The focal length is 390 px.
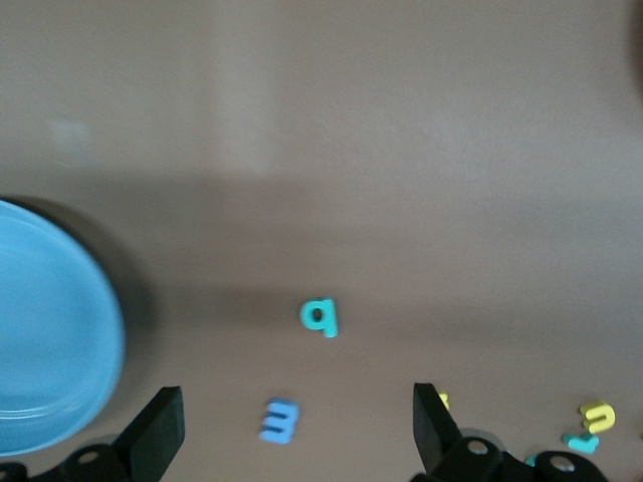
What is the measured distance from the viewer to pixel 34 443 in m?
0.297

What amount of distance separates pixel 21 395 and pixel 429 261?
338 millimetres

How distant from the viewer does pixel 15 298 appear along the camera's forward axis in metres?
0.290

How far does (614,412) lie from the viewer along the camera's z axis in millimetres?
335

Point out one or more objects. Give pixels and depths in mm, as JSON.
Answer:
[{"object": "blue plate", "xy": [50, 342], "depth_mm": 297}]

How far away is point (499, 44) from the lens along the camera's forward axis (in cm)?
27.0

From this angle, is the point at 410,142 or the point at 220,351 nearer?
the point at 410,142

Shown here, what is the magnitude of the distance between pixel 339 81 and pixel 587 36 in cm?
17.7

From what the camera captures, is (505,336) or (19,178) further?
(505,336)

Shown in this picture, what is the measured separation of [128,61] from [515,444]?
43.2cm

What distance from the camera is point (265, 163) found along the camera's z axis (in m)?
0.281

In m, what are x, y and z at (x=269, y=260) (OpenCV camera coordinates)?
(-0.042, 0.012, 0.296)

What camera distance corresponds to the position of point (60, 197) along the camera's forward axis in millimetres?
280

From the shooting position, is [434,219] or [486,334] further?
[486,334]

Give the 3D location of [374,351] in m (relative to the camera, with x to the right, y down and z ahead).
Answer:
(0.040, 0.086, 0.315)

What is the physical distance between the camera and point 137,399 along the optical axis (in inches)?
12.44

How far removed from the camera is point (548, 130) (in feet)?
0.929

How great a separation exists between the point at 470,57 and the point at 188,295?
270mm
